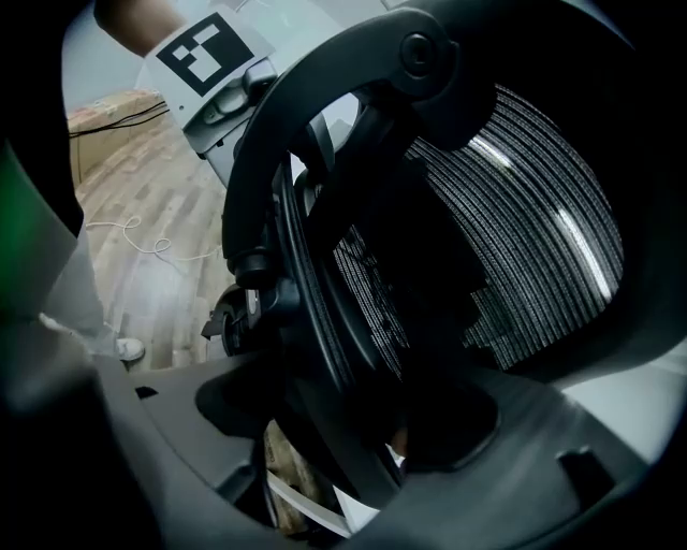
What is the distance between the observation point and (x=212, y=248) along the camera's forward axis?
1037 mm

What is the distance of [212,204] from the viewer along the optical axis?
1.192m

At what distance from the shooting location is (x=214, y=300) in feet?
2.945
